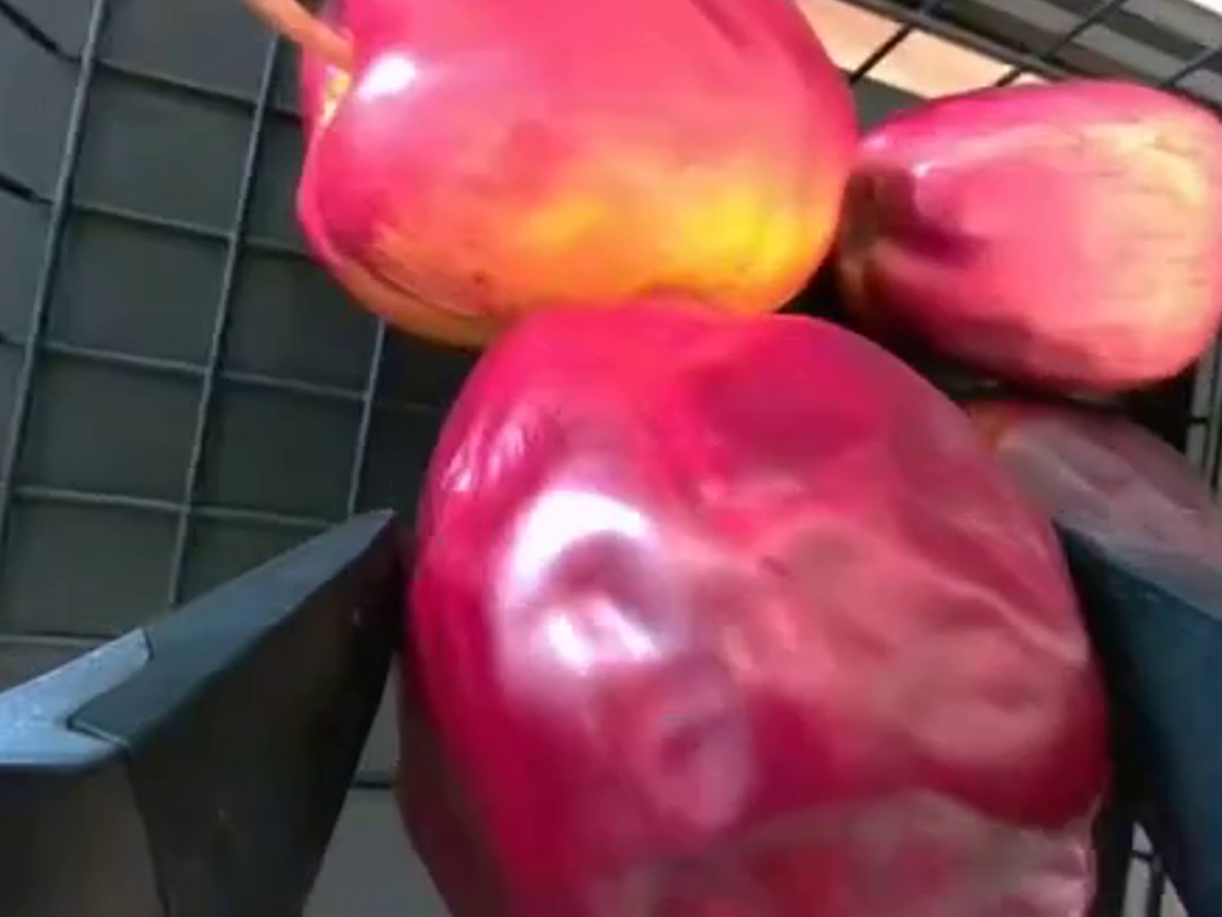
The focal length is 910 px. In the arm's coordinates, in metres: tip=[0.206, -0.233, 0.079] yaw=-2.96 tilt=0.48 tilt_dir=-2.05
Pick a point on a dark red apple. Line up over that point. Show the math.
Dark red apple: at (746, 607)
Where the gripper would land: (749, 568)
Offset right in the image: about -0.014 m
Offset up in the image: about 0.003 m
Image right, in the arm's axes = (cos(yaw), sin(yaw)) = (cos(-2.96), sin(-2.96)) = (-0.984, -0.181)
Image up, in the arm's axes = (-sin(yaw), cos(yaw)) = (0.181, -0.984)
Move = offset right * image right + offset up * image up = -0.014 * (-0.984, -0.181) + 0.003 * (0.181, -0.984) = (0.014, 0.000) m
Target = tip + move = (0.206, -0.233) + (0.014, 0.000) = (0.220, -0.233) m
Length of the move = sqrt(0.014^2 + 0.000^2) = 0.014 m
Already lined up (within 0.02 m)? 0.014 < 0.02, so yes
